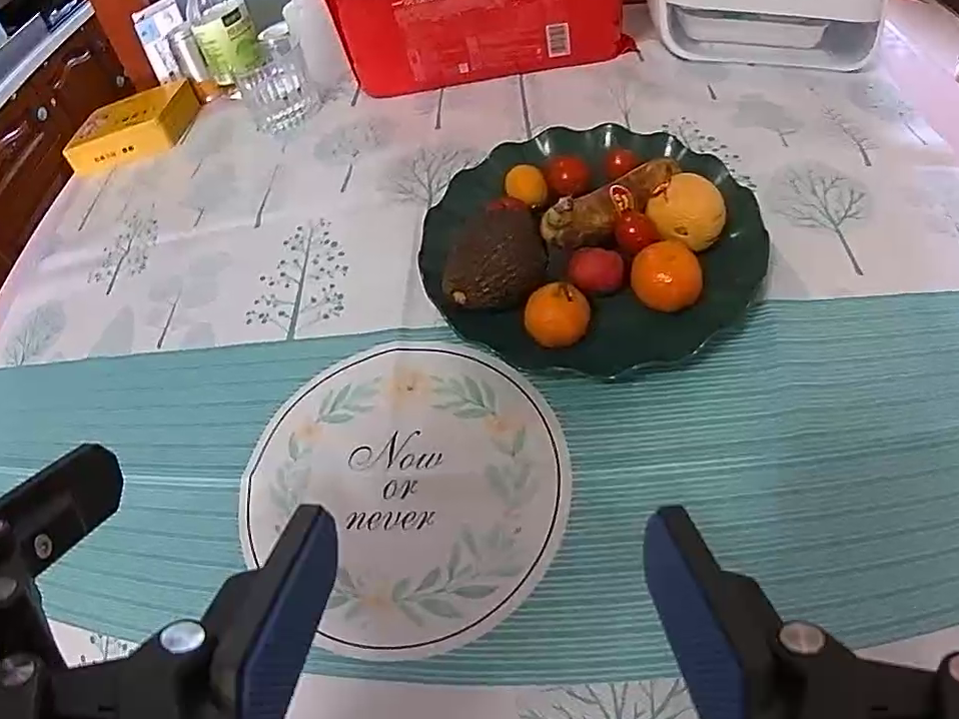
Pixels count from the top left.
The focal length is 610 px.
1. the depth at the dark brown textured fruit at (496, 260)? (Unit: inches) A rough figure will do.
14
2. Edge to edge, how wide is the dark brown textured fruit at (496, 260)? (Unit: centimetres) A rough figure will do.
6
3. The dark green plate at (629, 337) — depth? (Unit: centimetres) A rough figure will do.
37
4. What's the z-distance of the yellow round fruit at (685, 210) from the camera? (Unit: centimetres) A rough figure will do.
38
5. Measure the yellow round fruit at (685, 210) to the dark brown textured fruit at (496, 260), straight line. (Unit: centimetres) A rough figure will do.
13
